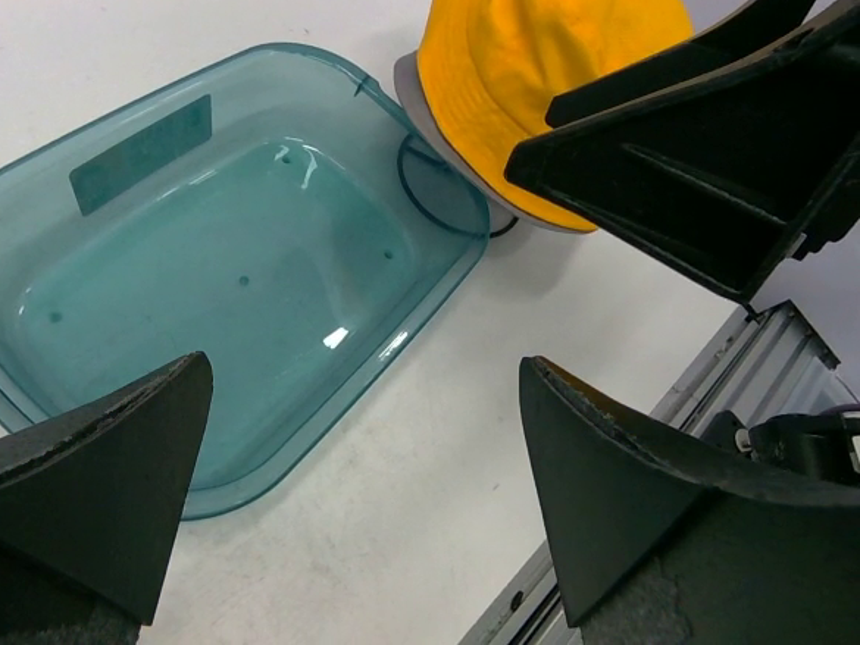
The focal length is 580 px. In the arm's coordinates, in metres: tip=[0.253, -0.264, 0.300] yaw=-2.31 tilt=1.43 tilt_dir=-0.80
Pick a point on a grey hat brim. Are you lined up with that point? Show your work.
Grey hat brim: at (409, 87)
Going straight down, the gripper lands at: (243, 503)
Gap right in the image ~ 0.080 m
Gap up in the image ~ 0.317 m
Image right, in the arm's axes = (cos(yaw), sin(yaw)) = (cos(-2.31), sin(-2.31)) = (-0.674, -0.739)
Image up, in the arm's axes = (-sin(yaw), cos(yaw)) = (0.739, -0.674)
Move = gap right * image right + gap up * image up = 0.080 * (-0.674, -0.739) + 0.317 * (0.739, -0.674) = (0.180, -0.273) m
New position = tip + move = (0.253, -0.264) + (0.180, -0.273) = (0.433, -0.537) m
Length of the move = sqrt(0.180**2 + (-0.273)**2) = 0.327 m
Lined up (within 0.02 m)? 0.327 >= 0.02, so no
